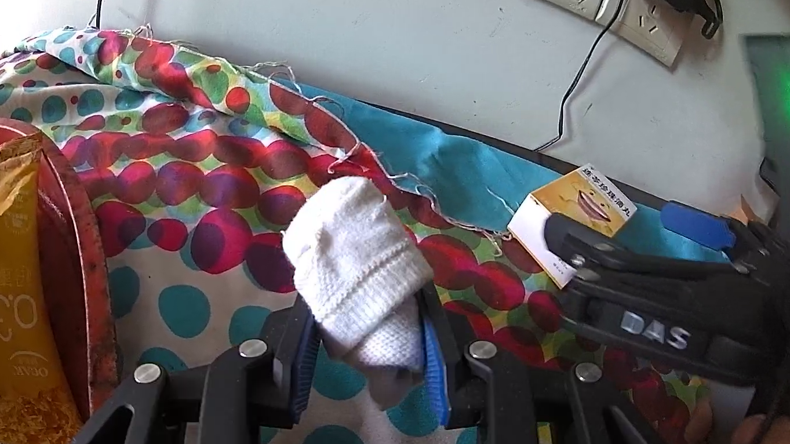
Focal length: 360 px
If the image were mirrored left to right before planning, on which side, left or right, would the dotted cloth at (188, 192) appear?
right
If the camera panned left, would the dotted cloth at (188, 192)'s distance from the centre of the view grow?
no
